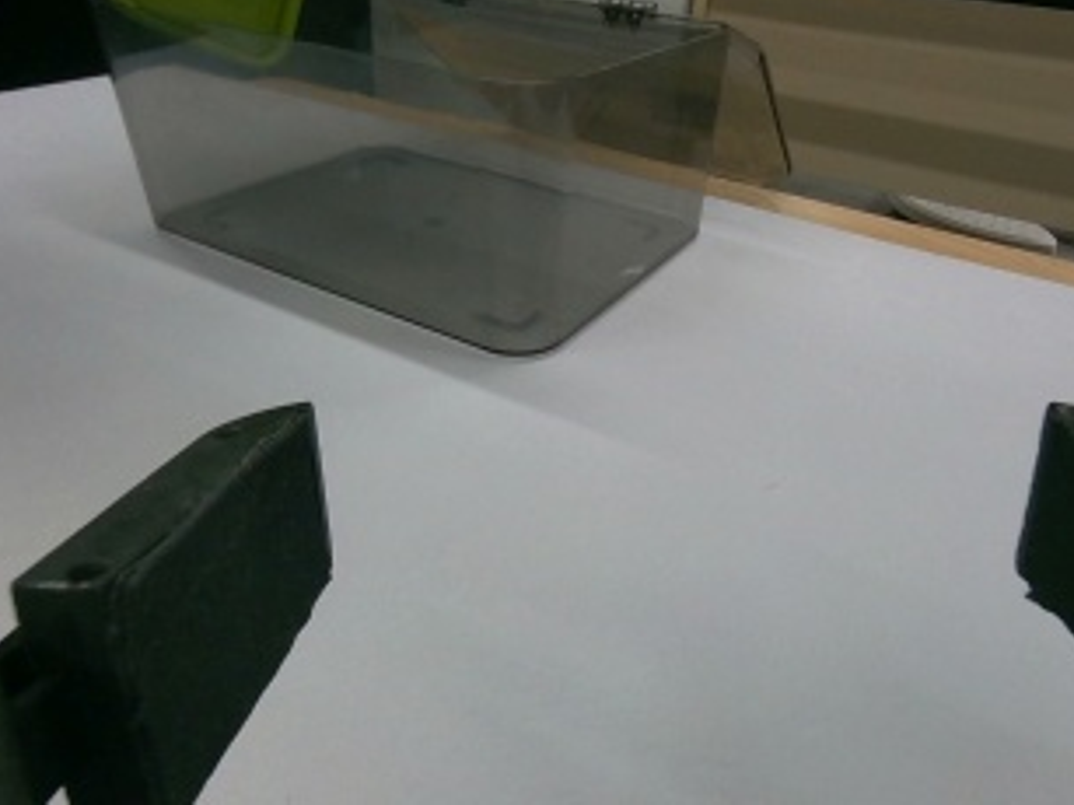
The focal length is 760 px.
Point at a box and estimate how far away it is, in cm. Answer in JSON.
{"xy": [432, 145], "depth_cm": 24.6}
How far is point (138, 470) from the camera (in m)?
0.218
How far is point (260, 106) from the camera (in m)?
0.275
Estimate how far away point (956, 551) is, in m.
0.211
